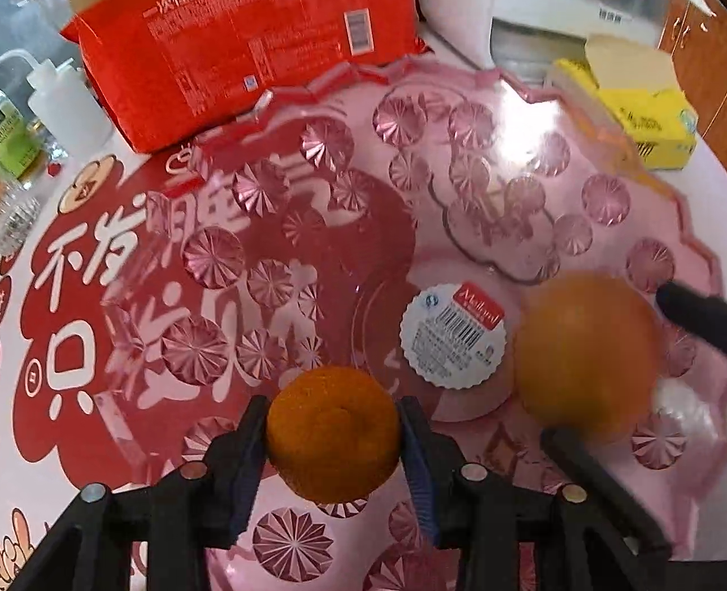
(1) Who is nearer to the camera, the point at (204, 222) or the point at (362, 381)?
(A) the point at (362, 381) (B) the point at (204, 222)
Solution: A
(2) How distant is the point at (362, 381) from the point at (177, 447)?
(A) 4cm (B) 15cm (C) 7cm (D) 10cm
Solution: C
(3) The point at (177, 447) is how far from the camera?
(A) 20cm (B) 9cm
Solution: B
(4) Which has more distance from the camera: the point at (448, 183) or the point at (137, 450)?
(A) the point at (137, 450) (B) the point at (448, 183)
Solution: B
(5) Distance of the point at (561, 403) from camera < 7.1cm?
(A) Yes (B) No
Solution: B
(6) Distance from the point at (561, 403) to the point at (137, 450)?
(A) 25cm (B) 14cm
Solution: B
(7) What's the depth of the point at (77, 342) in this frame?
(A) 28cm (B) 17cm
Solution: B
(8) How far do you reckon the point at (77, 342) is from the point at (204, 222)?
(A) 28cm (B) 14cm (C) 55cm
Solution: B
